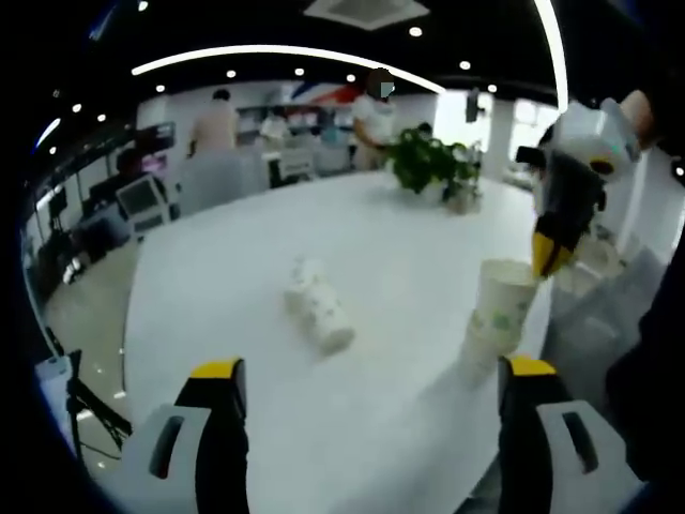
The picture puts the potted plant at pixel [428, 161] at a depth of 72 cm.
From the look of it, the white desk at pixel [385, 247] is 57 cm from the camera.
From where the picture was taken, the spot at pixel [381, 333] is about 34 cm away.
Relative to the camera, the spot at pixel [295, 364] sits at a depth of 29 cm.
